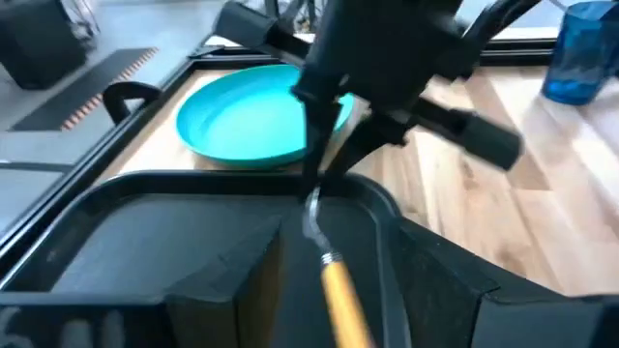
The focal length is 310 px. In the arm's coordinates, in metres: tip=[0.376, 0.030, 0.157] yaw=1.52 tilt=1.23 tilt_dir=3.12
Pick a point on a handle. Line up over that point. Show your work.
Handle: pixel (351, 330)
Where the gripper would land: (343, 289)
Gap right in the picture ≈ 0.002 m
Gap up in the picture ≈ -0.021 m
Picture right, in the arm's axes = (cos(yaw), sin(yaw)) = (cos(1.52), sin(1.52)) = (0.051, 0.999)
Picture up, in the arm's axes = (-sin(yaw), cos(yaw)) = (-0.999, 0.051)
Move = gap right × picture right + gap up × picture up = 0.002 × (0.051, 0.999) + (-0.021) × (-0.999, 0.051) = (0.021, 0.001) m
Target = tip + move = (0.376, 0.030) + (0.021, 0.001) = (0.397, 0.031) m
Length of the move = √(0.021² + 0.001²) = 0.021 m
Lined up before moving (within 0.02 m)? 0.021 ≥ 0.02, so no
